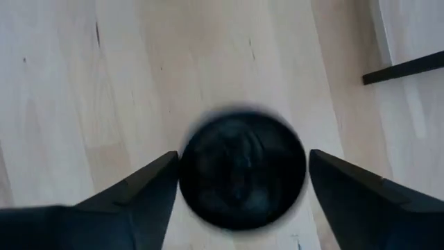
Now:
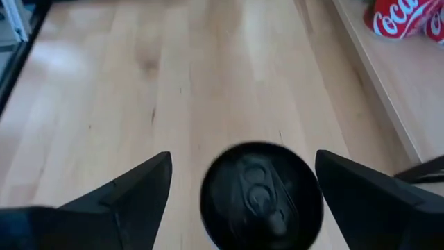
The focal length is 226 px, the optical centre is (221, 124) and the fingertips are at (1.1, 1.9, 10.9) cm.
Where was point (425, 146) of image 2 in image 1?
[400, 49]
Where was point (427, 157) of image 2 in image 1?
[399, 59]
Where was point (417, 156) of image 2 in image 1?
[390, 58]
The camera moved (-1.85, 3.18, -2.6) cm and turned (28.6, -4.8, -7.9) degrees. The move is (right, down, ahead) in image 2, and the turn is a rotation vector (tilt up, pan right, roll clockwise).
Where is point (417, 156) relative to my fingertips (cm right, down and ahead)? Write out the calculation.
Match in image 1: (390, 58)
Lens distortion: small
Corrected for the turn = (390, 58) rotated by (-28.6, 4.8, 7.9) degrees = (423, 200)
Disparity in y = 200 − 156 = 44 px
Pixels from centre = 200 − 124 = 76 px
Depth = (focal length × move down − pixels from centre × move ahead) / disparity = (226 × 3.18 − 76 × (-2.6)) / 44 = (718.68 − (-197.6)) / 44 = 916.28 / 44 = 20.8 cm
Right of the camera ≈ 18.3 cm
Down from the camera ≈ 3.0 cm
From the fingertips = (right, down, depth) − fingertips = (18.3, 3.0, 20.8) − (1.1, 1.9, 10.9) = (17.2, 1.1, 9.9) cm
Between the fingers? no
